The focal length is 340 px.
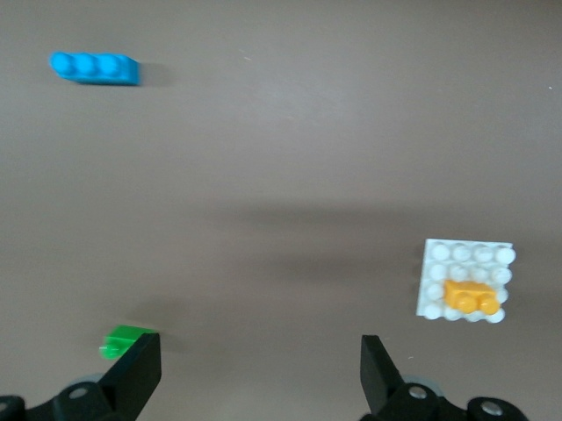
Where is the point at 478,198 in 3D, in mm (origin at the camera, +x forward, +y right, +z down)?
(505, 290, -23)

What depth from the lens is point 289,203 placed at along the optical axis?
1.704 feet

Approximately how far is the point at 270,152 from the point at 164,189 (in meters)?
0.174

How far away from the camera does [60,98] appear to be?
503 millimetres

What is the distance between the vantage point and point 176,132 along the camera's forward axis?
50.6 centimetres

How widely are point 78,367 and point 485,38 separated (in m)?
0.830

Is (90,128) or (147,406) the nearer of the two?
(90,128)

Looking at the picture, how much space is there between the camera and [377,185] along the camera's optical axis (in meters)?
0.508

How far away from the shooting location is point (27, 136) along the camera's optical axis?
0.517 meters

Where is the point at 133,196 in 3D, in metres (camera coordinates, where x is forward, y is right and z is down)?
(0.528, -0.233, -0.027)

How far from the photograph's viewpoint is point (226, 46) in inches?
18.82

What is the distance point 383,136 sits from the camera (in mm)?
494

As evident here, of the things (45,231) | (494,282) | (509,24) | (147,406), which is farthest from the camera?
(147,406)

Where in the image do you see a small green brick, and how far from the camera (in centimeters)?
[122, 339], 53.8 centimeters

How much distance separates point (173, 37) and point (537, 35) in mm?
501

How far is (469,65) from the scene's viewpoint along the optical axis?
469mm

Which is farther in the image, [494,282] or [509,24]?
[494,282]

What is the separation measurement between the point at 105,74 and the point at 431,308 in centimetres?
58.1
